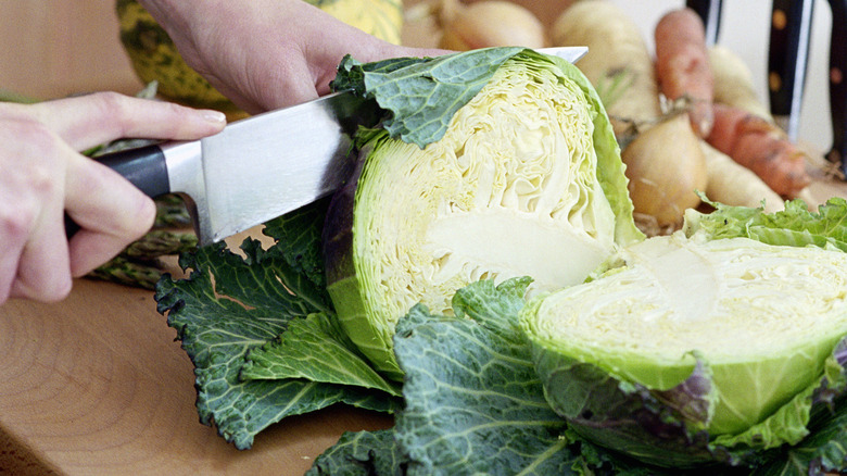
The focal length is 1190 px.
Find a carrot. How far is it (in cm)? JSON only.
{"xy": [685, 65], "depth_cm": 95.4}
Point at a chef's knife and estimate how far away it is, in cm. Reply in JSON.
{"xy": [260, 160], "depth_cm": 59.2}
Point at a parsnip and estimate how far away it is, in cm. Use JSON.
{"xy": [736, 183], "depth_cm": 85.0}
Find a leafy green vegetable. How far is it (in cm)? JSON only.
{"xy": [471, 188], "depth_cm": 61.9}
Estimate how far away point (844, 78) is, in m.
0.924
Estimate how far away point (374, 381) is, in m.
0.589
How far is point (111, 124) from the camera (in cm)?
52.8
